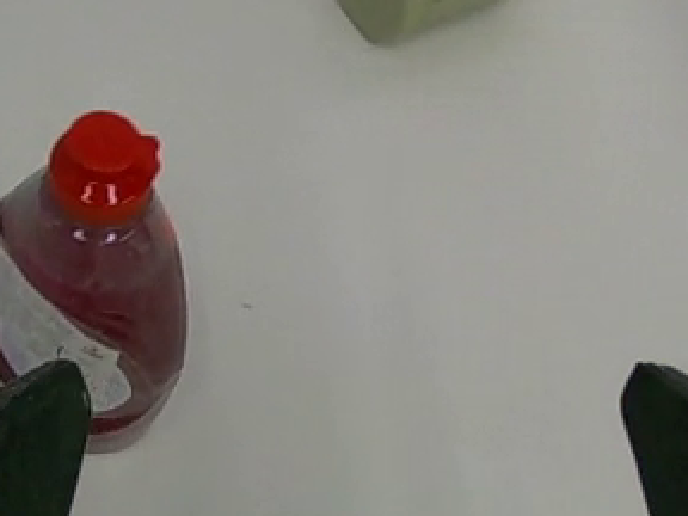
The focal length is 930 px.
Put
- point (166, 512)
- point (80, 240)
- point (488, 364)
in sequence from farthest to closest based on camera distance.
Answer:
point (488, 364), point (166, 512), point (80, 240)

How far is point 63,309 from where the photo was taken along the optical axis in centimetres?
30.9

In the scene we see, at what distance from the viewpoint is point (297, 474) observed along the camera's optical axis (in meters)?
0.447

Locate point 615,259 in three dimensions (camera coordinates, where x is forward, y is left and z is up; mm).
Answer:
(566, -166, -1)

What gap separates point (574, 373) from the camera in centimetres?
51.9

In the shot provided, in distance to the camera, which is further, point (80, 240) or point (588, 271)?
point (588, 271)

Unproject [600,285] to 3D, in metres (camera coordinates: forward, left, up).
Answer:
(0.553, -0.154, -0.017)

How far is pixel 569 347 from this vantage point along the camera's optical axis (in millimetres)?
526

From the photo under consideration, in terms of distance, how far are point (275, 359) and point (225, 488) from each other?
2.78 inches

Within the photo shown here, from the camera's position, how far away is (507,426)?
0.492 m

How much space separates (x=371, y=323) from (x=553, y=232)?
0.138 m

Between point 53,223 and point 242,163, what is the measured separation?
23.8cm

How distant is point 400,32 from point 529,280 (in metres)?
0.168

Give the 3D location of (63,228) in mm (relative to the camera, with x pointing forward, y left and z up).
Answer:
(287, 85, 9)

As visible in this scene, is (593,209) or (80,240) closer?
(80,240)

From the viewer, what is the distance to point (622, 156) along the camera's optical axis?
0.608m

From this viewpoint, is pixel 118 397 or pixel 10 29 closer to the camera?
pixel 118 397

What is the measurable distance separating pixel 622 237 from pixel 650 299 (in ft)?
0.142

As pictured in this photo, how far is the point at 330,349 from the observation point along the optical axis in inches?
19.00

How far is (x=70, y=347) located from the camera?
1.088 feet

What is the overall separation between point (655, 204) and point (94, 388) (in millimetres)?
391

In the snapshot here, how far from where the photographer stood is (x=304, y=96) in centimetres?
55.4

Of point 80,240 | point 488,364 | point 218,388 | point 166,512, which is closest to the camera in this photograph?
point 80,240
